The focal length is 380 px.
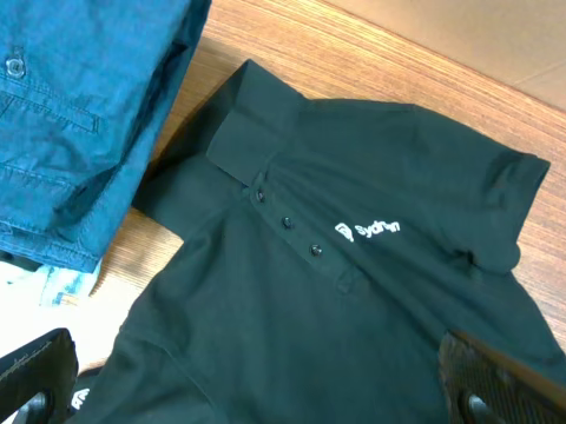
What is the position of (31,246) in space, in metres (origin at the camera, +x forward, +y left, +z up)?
(0.263, 0.181, -0.025)

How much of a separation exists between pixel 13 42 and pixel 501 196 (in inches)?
18.71

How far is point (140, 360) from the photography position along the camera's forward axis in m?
0.336

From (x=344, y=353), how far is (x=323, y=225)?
12.8cm

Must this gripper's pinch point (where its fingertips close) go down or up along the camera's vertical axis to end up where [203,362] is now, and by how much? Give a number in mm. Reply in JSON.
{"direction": "down", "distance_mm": 105}

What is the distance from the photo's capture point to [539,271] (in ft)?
1.431

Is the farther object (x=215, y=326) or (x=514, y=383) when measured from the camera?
(x=215, y=326)

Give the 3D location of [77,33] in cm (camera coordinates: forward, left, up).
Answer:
(26.6, 14.9, 12.9)

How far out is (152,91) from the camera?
0.278 meters

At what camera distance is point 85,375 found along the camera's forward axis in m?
0.328

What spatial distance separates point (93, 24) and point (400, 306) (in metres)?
0.368

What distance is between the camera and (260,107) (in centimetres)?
37.8

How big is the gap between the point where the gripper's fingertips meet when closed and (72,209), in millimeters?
227

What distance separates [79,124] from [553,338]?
503 mm

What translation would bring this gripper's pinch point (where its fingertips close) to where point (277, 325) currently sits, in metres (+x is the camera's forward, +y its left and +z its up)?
(0.272, -0.001, -0.075)

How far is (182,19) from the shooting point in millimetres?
264

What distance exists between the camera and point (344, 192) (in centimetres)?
39.1

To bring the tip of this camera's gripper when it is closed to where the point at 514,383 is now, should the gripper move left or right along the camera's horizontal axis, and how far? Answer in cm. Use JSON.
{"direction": "right", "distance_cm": 4.8}

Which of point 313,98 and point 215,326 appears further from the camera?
point 313,98

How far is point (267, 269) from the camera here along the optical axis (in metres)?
0.367

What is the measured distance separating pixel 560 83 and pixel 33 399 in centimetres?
51.5

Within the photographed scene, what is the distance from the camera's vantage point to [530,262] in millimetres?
435

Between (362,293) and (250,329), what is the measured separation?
0.117m

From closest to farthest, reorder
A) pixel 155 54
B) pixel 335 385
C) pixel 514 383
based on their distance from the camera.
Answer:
1. pixel 514 383
2. pixel 155 54
3. pixel 335 385

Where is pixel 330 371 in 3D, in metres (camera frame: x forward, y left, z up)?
(0.373, -0.046, -0.155)

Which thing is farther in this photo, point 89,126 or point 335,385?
point 335,385

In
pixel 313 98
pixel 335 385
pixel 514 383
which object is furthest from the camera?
pixel 313 98
